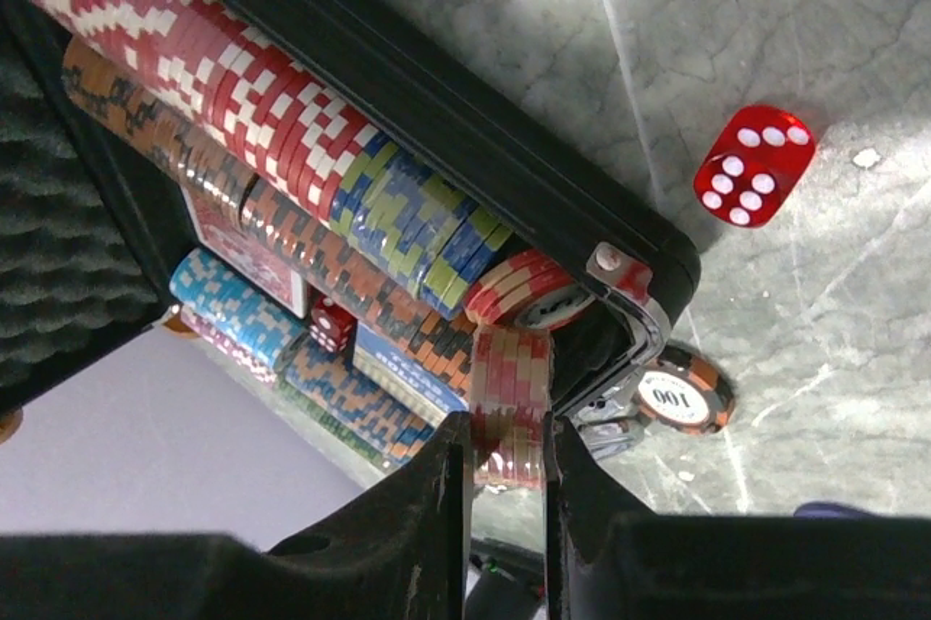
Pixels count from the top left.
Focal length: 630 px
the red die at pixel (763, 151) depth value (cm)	11.8
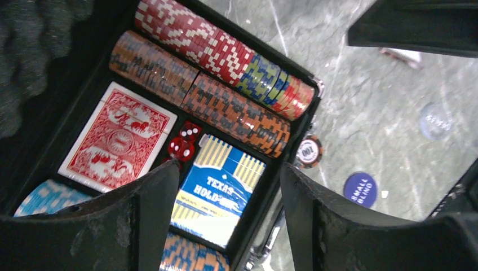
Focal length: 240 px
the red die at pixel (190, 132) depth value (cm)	22.9
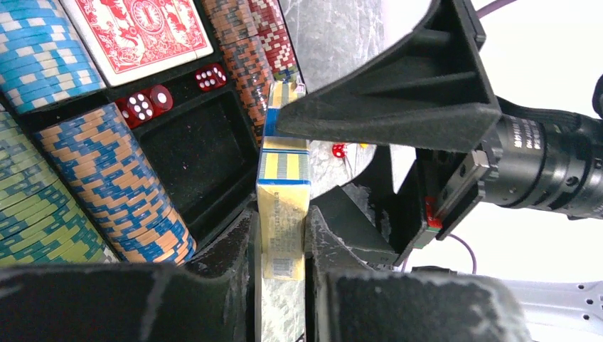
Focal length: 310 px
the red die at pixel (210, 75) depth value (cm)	23.7
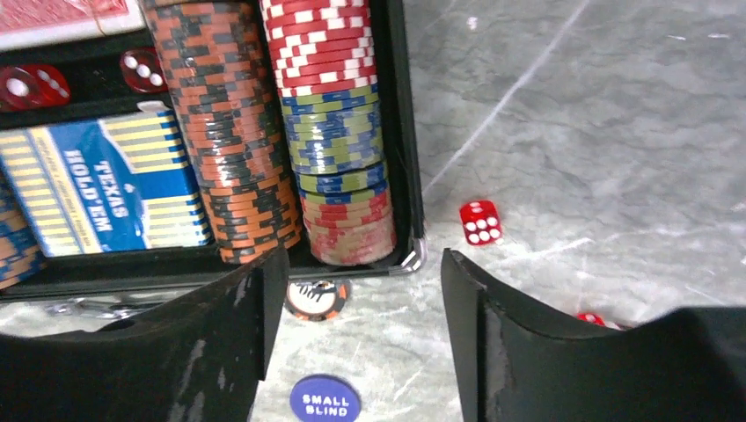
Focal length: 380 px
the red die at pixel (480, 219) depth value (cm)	18.2
